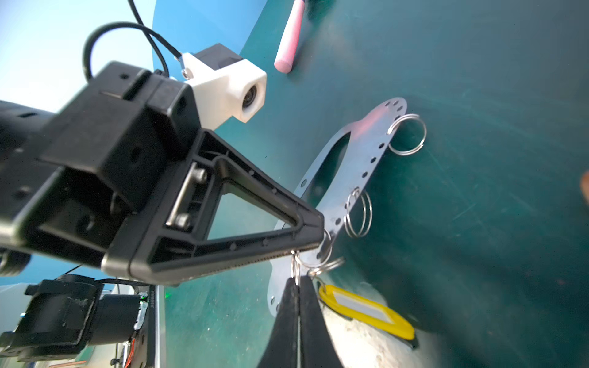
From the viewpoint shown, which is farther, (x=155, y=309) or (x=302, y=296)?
(x=155, y=309)

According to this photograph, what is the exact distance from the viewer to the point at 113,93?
0.221ft

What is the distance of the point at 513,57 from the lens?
11.6 cm

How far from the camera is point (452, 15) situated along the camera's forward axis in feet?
0.501

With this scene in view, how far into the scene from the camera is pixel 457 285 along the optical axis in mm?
99

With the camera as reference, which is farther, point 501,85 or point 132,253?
point 501,85

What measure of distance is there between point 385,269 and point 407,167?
62 mm

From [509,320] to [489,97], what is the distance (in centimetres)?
10.4

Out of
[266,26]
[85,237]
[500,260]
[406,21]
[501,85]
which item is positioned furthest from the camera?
[266,26]

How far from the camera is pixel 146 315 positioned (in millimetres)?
336

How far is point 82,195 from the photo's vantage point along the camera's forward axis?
0.059 metres

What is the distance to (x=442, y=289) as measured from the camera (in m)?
0.103

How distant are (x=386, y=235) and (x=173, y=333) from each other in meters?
0.312

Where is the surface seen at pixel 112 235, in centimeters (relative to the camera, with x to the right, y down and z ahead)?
(-6.3, 2.1, 7.0)

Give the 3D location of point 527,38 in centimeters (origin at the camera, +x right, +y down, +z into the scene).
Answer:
(12.9, -6.7, 11.5)

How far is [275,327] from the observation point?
6.5cm

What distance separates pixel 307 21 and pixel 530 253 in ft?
1.170

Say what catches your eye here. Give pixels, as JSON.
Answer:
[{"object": "keys", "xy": [331, 297]}]
